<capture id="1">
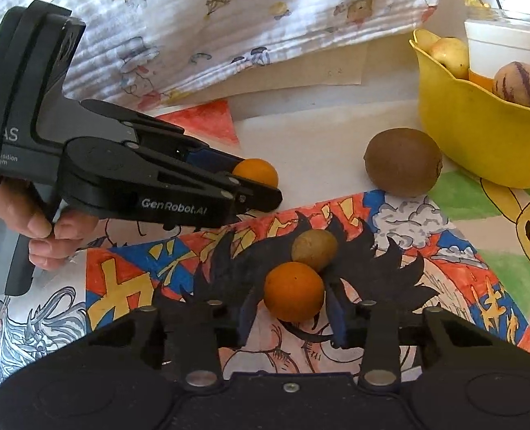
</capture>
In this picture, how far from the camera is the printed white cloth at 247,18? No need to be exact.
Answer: 23cm
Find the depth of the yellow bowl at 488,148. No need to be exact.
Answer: 19cm
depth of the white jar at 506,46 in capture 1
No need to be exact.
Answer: 15cm
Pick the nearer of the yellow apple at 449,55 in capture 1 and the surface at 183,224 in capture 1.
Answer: the surface at 183,224 in capture 1
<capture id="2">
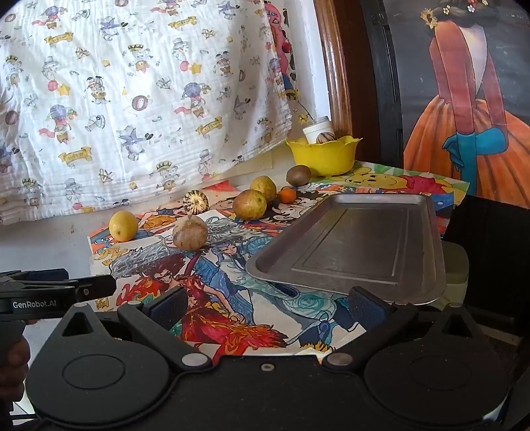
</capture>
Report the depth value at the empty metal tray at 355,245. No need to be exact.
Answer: 29cm
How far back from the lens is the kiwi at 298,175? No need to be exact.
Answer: 58cm
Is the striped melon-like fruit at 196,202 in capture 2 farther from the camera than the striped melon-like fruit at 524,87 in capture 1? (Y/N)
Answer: Y
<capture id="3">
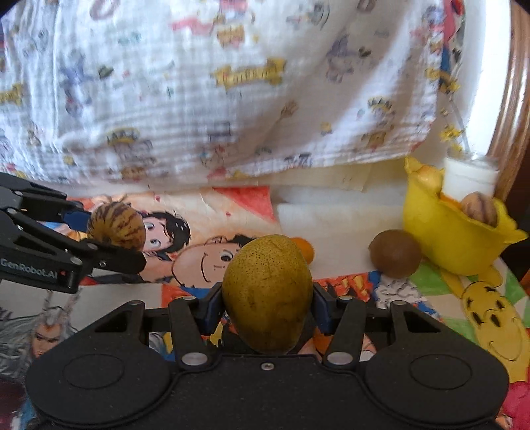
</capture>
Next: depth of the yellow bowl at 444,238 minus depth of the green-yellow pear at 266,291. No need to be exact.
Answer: 13cm
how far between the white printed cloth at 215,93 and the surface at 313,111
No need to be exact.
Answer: 12cm
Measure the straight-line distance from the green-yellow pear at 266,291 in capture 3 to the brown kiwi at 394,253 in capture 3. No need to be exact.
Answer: 19cm
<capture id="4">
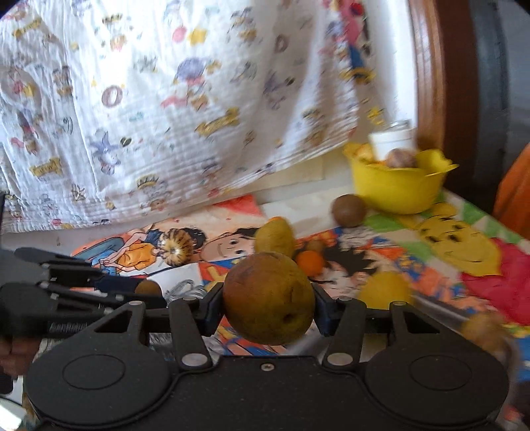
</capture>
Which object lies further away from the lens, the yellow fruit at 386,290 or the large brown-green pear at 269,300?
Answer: the yellow fruit
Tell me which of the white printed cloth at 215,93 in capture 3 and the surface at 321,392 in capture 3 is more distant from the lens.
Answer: the white printed cloth at 215,93 in capture 3
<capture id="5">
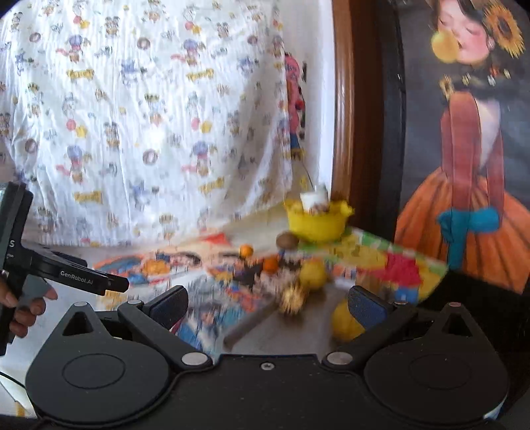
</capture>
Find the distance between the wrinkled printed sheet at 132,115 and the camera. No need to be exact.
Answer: 45cm
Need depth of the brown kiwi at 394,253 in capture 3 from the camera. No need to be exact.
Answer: 24cm
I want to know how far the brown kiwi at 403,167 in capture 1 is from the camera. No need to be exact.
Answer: 20cm
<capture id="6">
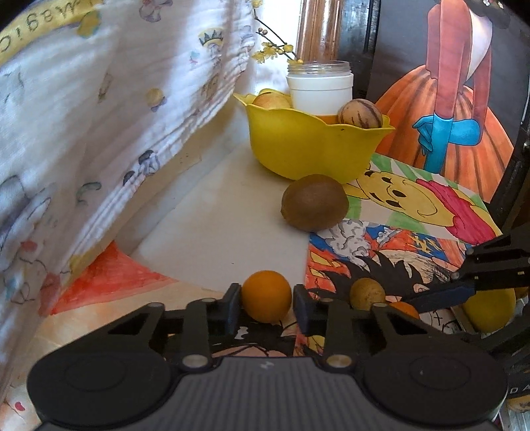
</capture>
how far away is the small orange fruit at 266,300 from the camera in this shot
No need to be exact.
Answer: 14cm
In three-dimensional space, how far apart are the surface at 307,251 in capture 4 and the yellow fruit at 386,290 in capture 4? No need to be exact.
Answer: 12cm
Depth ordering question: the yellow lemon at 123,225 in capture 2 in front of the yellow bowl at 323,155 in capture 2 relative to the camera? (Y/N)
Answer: Y
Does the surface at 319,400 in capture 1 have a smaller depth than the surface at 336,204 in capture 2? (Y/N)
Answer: Y
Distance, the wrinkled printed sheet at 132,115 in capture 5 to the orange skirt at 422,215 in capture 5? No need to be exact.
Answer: 96cm
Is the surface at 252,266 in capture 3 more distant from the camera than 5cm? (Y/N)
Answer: Y
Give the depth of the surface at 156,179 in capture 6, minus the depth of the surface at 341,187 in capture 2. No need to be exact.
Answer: -32cm
